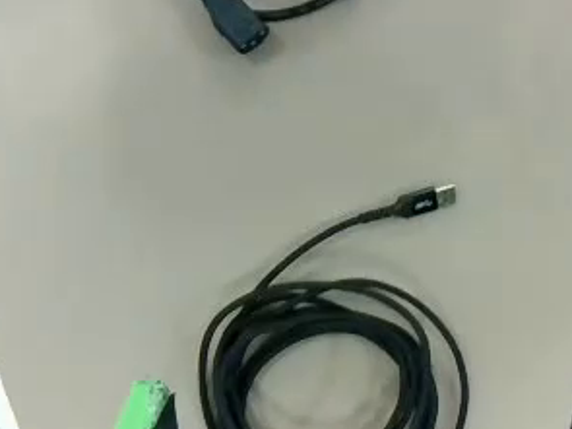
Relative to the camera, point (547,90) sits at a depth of 41.4 cm.
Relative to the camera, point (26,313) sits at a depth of 38.4 cm.
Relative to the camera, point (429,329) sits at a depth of 38.0 cm.
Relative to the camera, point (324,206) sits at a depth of 39.8 cm.
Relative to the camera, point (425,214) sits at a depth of 39.5 cm.
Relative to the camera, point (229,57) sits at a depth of 42.2 cm.
